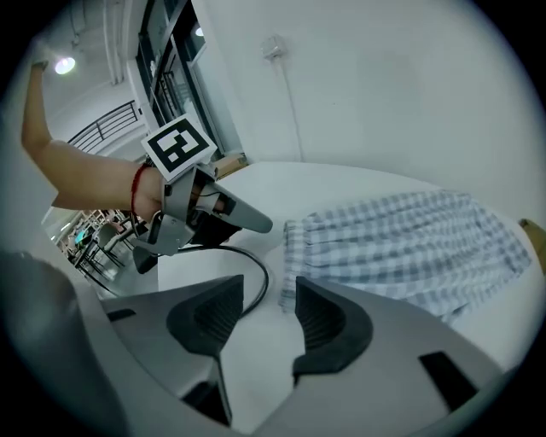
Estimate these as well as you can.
**Question:** Depth of the surface at (287, 136) from the viewer? No need to be exact.
**Answer:** Close to 54 cm.

**Question:** Checking: how far is the surface at (295, 137) from my camera right now? No need to be exact.
**Answer:** Depth: 52 cm.

**Question:** Depth order question: does the surface at (202, 162) come after the surface at (248, 240) going away from the camera?
**Answer:** no

**Question:** I want to know how far the surface at (328, 166) is from the camera. No need to be exact.
**Answer:** Roughly 44 cm from the viewpoint.

**Question:** Estimate how far from the lens the surface at (231, 148) is. No need to be exact.
**Answer:** Somewhere near 140 cm.

**Question:** What depth does the camera see the surface at (321, 258) at? No need to be exact.
**Answer:** It's about 17 cm away.

**Question:** Compute the norm of the vector from the surface at (231, 148) to the surface at (287, 136). No need to be exact.
**Answer:** 110 cm or so.

**Question:** need distance the surface at (202, 162) to the surface at (321, 258)
No need to be exact.
**Answer:** Best guess: 19 cm.

